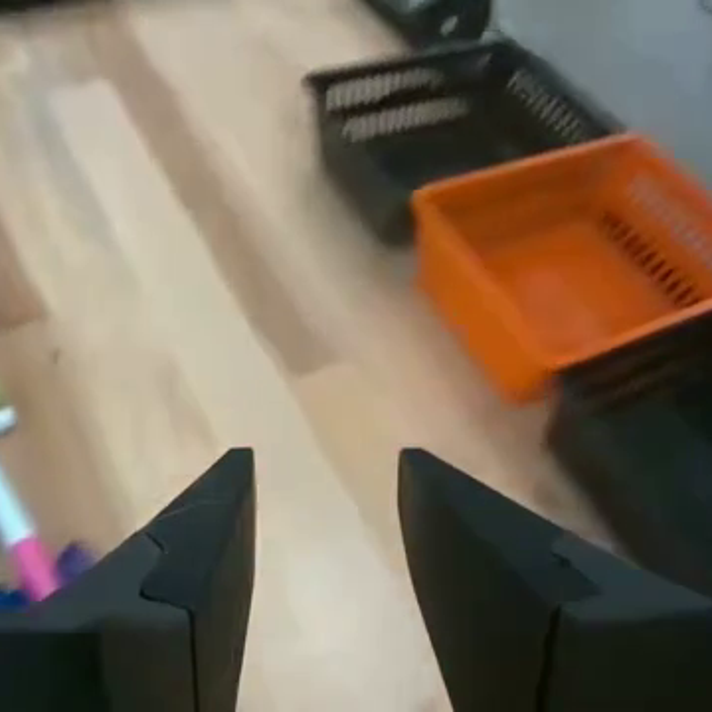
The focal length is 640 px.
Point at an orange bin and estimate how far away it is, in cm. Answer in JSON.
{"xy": [582, 248], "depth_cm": 37.8}
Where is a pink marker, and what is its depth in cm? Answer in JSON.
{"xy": [10, 521], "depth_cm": 25.9}
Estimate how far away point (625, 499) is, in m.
0.254
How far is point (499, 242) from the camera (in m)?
0.368
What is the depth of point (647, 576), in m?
0.063
